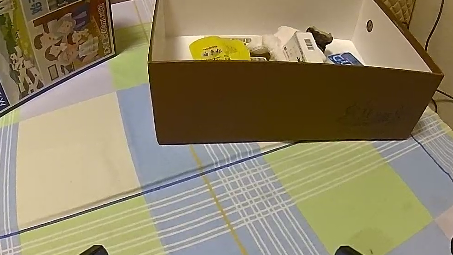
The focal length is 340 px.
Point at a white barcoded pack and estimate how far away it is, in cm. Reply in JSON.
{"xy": [299, 46], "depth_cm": 44.1}
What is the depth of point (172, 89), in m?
0.335
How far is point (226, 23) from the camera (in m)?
0.537
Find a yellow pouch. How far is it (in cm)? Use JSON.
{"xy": [217, 50], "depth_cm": 44.3}
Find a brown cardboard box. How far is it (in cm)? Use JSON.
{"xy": [290, 108], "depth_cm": 37.1}
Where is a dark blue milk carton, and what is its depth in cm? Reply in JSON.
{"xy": [9, 25], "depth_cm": 34.2}
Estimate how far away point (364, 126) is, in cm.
40.4
